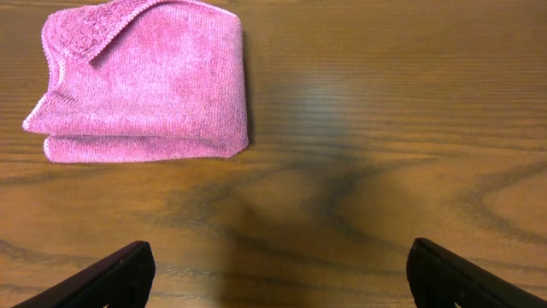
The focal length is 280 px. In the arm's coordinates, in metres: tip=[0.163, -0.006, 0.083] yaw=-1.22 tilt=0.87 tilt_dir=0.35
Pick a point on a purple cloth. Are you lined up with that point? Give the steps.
Purple cloth: at (141, 103)
Spot straight below the gripper: (273, 265)
Error right in the image ≈ -0.096 m
Error up in the image ≈ 0.104 m
Image right, in the arm's axes = (cos(yaw), sin(yaw)) = (cos(-1.22), sin(-1.22)) = (0.344, -0.939)
Image up, in the arm's axes = (-sin(yaw), cos(yaw)) = (0.939, 0.344)
Move = error right × image right + error up × image up = -0.096 × (0.344, -0.939) + 0.104 × (0.939, 0.344) = (0.065, 0.126) m
Target = tip + move = (0.163, -0.006) + (0.065, 0.126) = (0.228, 0.120) m
Distance to move = √(0.065² + 0.126²) = 0.142 m
Lined up (within 0.02 m)? 0.142 ≥ 0.02, so no
